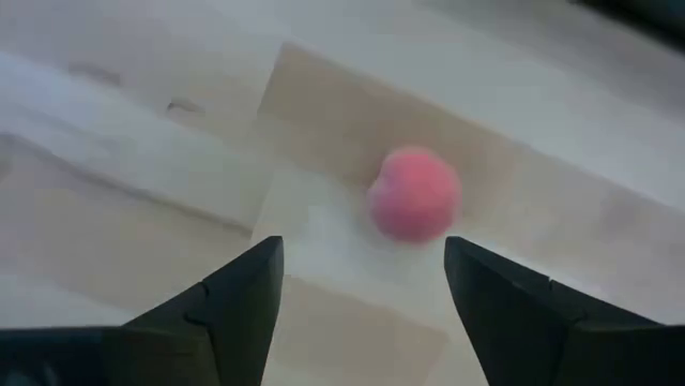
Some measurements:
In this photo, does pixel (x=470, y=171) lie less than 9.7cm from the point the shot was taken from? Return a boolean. False
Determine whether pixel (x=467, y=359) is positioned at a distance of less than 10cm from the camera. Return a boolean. False
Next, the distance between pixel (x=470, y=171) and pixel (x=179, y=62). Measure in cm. 12.4
